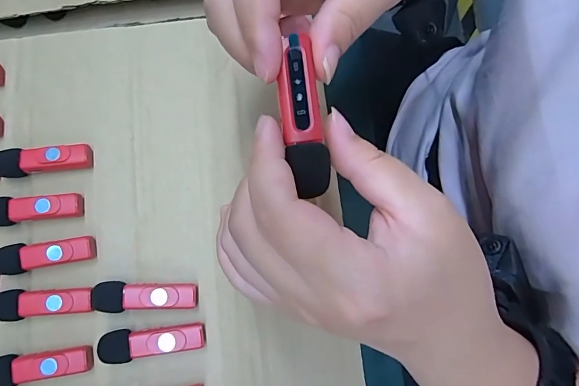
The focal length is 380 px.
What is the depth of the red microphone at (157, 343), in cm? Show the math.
Edges: (96, 349), (205, 336)
True size across the line of sight ≈ 6.9 cm
Apparent size = √((205 - 96)² + (349 - 336)²) = 110 px
Depth = focal length × true size / apparent size = 380 × 6.9 / 110 = 23.8 cm
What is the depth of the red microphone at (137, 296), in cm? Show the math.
Edges: (90, 296), (198, 296)
True size across the line of sight ≈ 6.9 cm
Apparent size = 198 - 90 = 108 px
Depth = focal length × true size / apparent size = 380 × 6.9 / 108 = 24.3 cm
